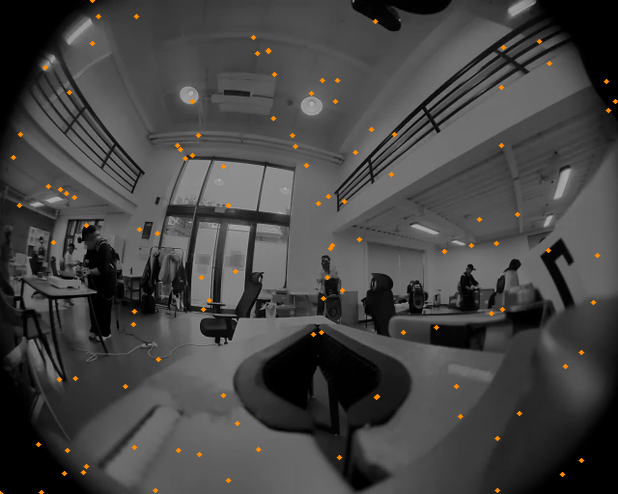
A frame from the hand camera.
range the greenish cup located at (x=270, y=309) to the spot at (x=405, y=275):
17 ft
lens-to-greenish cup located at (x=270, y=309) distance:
3 ft
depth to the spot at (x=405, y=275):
15 ft
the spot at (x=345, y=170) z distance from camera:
13 ft
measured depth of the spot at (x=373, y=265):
14 ft
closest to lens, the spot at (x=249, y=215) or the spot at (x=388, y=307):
The spot at (x=388, y=307)
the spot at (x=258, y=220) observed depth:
12 ft
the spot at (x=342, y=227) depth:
12 ft
